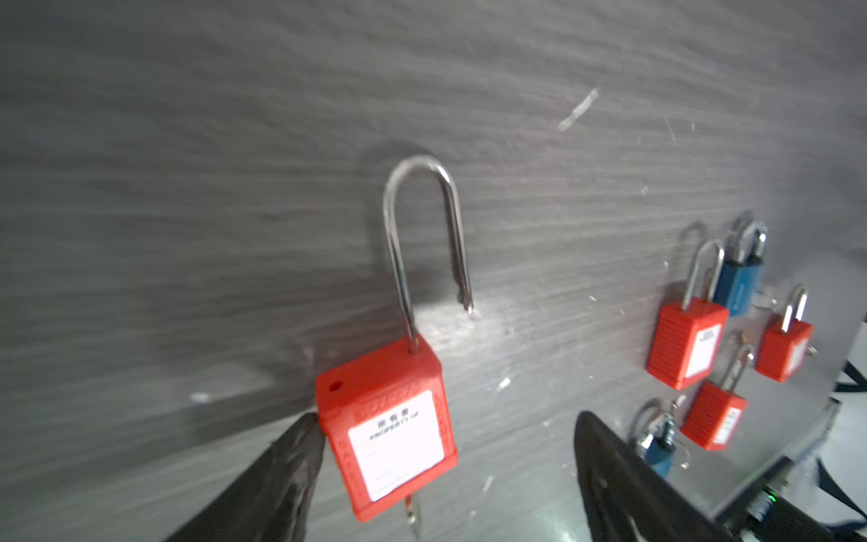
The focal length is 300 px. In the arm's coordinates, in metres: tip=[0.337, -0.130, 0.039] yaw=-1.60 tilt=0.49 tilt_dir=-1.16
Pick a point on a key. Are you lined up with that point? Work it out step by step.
Key: at (412, 513)
Spot straight below the gripper: (434, 420)
Gap right in the image ≈ -0.001 m
Gap up in the image ≈ -0.062 m
Image right, in the arm's axes = (cos(yaw), sin(yaw)) = (cos(-1.60), sin(-1.60)) = (-0.029, -1.000)
Image up, in the arm's axes = (-sin(yaw), cos(yaw)) = (1.000, -0.029)
Move = gap right × image right + gap up × image up = -0.001 × (-0.029, -1.000) + (-0.062) × (1.000, -0.029) = (-0.062, 0.003) m
Target = tip + move = (0.337, -0.130) + (-0.062, 0.003) = (0.275, -0.127) m
Distance to move = √((-0.062)² + 0.003²) = 0.062 m
Lined up (within 0.02 m)? 0.062 ≥ 0.02, so no
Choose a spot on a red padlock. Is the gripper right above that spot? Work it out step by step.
Red padlock: at (389, 423)
Spot straight below the gripper: (434, 420)
Gap right in the image ≈ -0.014 m
Gap up in the image ≈ 0.005 m
Image right, in the arm's axes = (cos(yaw), sin(yaw)) = (cos(-1.60), sin(-1.60)) = (-0.029, -1.000)
Image up, in the arm's axes = (-sin(yaw), cos(yaw)) = (1.000, -0.029)
Move = gap right × image right + gap up × image up = -0.014 × (-0.029, -1.000) + 0.005 × (1.000, -0.029) = (0.005, 0.014) m
Target = tip + move = (0.337, -0.130) + (0.005, 0.014) = (0.342, -0.116) m
Distance to move = √(0.005² + 0.014²) = 0.015 m
Lined up (within 0.02 m)? 0.015 < 0.02, so yes
